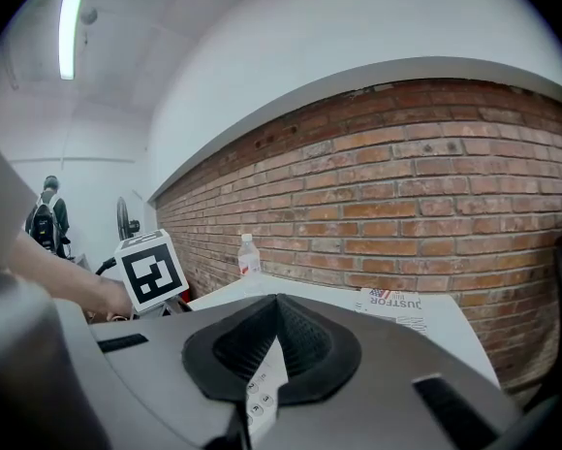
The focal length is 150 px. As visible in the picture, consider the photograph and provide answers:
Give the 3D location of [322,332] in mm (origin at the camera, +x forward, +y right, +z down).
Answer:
(63, 21, 54)

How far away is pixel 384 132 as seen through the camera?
370 millimetres

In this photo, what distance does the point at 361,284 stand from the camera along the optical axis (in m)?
0.455

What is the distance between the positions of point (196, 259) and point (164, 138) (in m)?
1.288

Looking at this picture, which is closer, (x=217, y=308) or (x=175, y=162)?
(x=217, y=308)

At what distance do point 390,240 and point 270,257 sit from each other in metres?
0.484

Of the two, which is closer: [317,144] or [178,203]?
[317,144]

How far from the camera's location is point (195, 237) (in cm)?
108.6

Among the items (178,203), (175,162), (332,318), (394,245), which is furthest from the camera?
(178,203)

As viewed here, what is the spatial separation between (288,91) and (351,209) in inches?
17.57

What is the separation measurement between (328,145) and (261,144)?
0.328 metres

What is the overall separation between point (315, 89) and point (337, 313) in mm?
580

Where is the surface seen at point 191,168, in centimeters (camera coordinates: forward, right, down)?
(95.5, -67.3, -42.7)

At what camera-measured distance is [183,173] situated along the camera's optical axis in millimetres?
1024

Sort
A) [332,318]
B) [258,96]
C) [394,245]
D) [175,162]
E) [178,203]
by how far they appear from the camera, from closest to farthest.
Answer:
1. [332,318]
2. [394,245]
3. [258,96]
4. [175,162]
5. [178,203]

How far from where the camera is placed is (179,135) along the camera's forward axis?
873 mm

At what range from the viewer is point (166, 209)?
1.551 meters

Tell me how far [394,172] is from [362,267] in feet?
1.057

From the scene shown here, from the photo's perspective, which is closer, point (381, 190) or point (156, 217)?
point (381, 190)

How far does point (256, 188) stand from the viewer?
678mm

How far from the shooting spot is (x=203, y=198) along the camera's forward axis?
37.83 inches

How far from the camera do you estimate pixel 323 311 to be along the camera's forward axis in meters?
0.082

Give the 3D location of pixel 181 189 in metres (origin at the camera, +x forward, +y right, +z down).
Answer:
(1.202, -0.938, -0.334)
